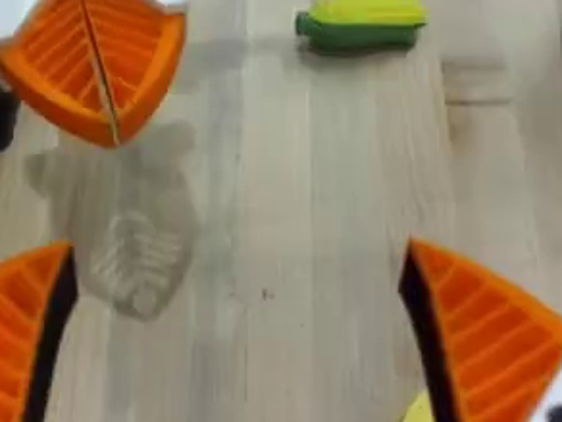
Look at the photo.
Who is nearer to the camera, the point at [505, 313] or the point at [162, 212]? point at [505, 313]
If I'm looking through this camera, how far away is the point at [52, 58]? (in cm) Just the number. 27.4
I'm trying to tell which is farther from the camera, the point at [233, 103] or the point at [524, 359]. point at [233, 103]
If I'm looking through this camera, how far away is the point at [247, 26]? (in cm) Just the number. 52.1
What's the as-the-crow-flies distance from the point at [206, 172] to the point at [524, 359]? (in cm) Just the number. 33.3
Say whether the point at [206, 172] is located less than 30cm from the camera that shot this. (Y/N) N
